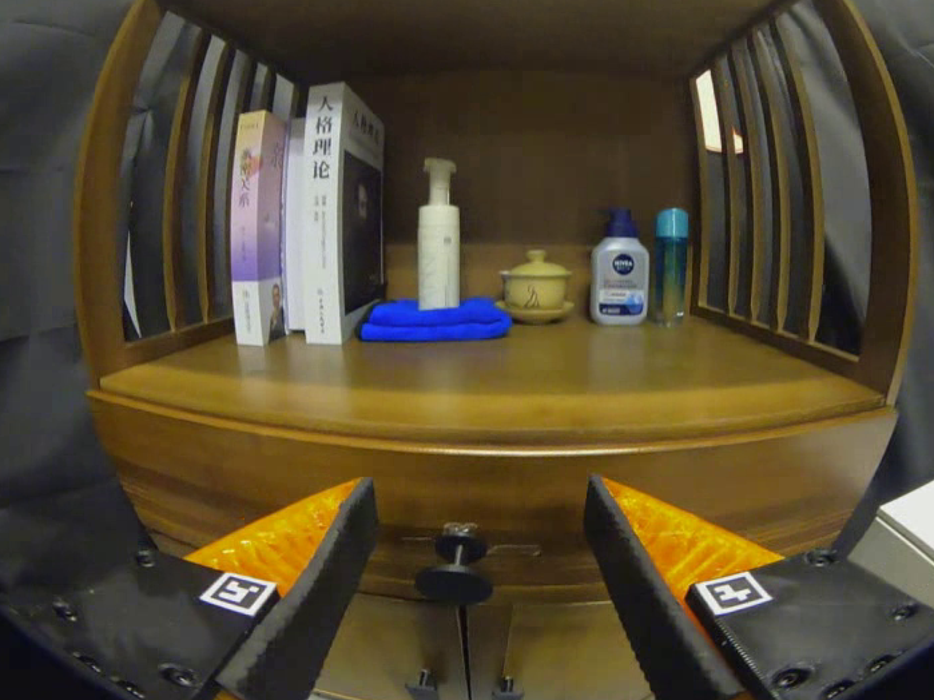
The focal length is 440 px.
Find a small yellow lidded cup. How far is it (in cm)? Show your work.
Position in the image: (537, 289)
Opposite edges: (503, 287), (568, 287)
Span in the image = 568 - 503 = 65 px
Real span ~ 6.8 cm
Distance = focal length * real span / span in the image = 440 * 6.8 / 65 = 46.0 cm
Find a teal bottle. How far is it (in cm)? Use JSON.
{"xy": [672, 262], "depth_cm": 44.3}
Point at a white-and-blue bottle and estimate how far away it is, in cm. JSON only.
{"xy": [620, 271], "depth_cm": 44.2}
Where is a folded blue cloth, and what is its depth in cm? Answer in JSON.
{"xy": [434, 321], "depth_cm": 37.9}
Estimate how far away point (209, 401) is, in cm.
21.0
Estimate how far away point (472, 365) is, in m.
0.305
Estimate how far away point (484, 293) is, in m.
0.539
